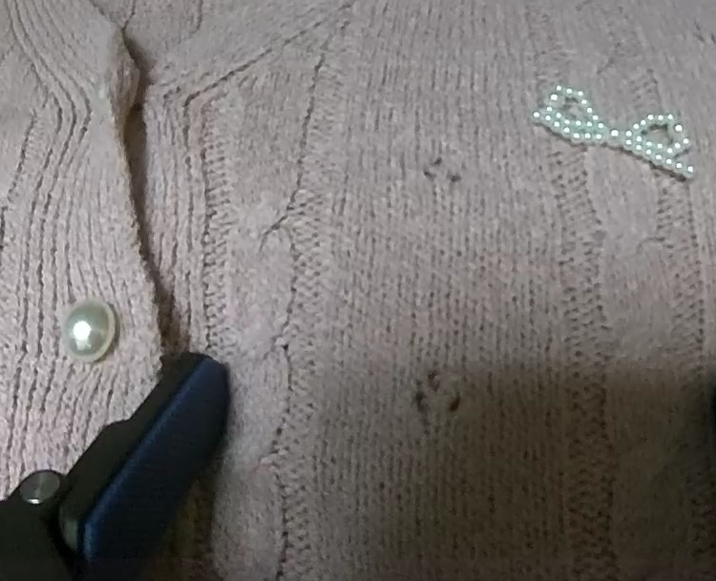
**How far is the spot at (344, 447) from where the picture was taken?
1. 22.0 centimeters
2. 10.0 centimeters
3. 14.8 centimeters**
2.

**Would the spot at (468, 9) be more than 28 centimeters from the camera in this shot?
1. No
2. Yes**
1.

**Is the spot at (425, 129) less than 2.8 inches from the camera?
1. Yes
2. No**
2.

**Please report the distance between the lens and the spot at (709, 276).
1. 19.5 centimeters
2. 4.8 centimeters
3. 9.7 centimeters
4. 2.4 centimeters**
3.

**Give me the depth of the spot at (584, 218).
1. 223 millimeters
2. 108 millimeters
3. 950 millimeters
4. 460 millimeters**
2.

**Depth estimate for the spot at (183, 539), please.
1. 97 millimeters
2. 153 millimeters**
1.

